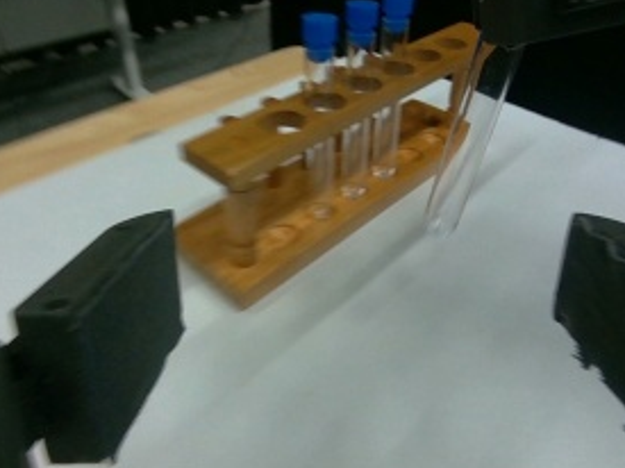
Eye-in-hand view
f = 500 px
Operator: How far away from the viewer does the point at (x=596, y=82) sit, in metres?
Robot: 0.743 m
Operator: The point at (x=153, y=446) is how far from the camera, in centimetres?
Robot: 20.4 cm
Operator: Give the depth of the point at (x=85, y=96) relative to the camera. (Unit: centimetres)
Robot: 177.9 cm
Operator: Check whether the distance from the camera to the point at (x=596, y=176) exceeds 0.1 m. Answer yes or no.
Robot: yes
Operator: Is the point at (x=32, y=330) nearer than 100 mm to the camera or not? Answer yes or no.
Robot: yes
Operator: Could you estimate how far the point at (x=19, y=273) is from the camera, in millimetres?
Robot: 274 mm
